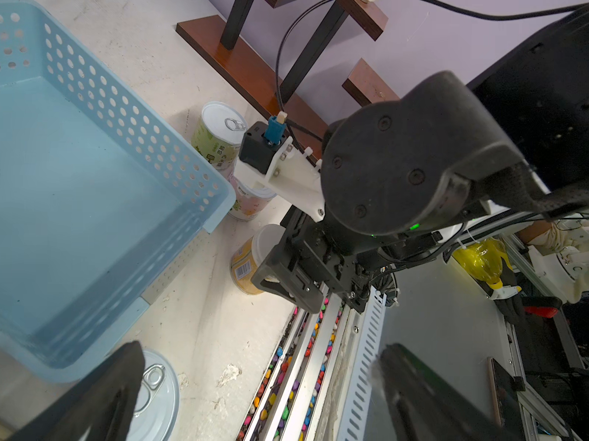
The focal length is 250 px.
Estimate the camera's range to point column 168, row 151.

27.9 centimetres.

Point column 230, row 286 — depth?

31.8 centimetres.

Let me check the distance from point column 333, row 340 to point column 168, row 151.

33.9 centimetres.

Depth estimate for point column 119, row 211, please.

26.9 centimetres.

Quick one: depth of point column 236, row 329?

29.9 centimetres.

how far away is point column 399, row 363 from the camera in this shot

8.8 centimetres.

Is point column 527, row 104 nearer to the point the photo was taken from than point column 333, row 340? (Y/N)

Y.

